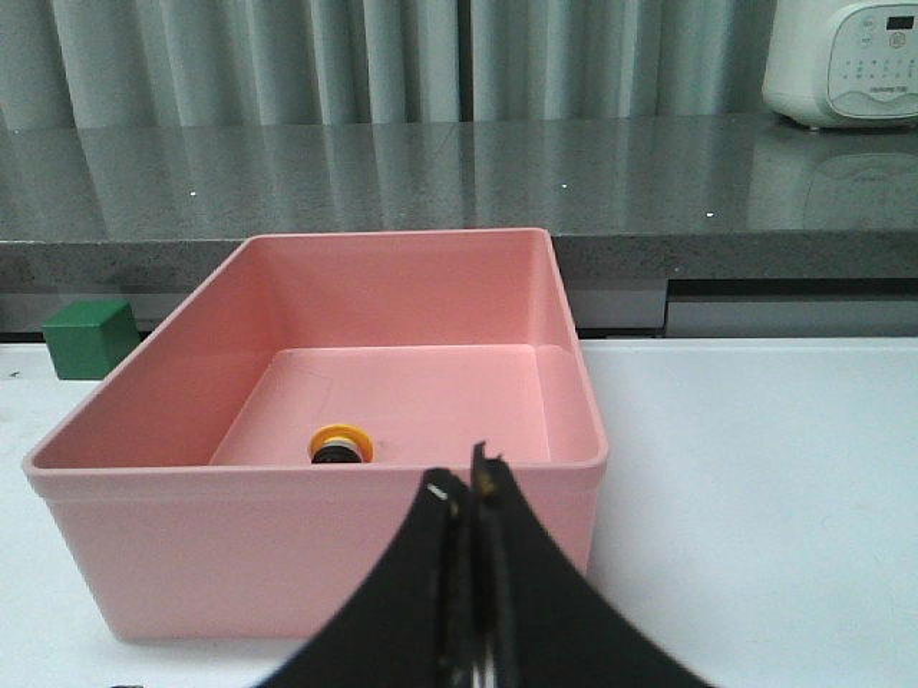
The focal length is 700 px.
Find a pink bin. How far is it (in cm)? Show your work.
Position in the image: (174, 545)
Endpoints: (39, 495), (584, 364)
Apparent size = √((584 - 39)² + (495 - 364)²) = 561 px
Real size ≈ 24.5 cm
Distance = focal length × real size / apparent size = 700 × 24.5 / 561 = 30.6 cm
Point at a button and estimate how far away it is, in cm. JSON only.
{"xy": [342, 443], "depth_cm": 41.2}
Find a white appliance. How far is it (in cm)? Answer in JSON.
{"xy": [849, 60], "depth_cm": 85.4}
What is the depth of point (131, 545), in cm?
30.3
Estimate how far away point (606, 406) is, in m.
0.51
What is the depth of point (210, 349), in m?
0.47
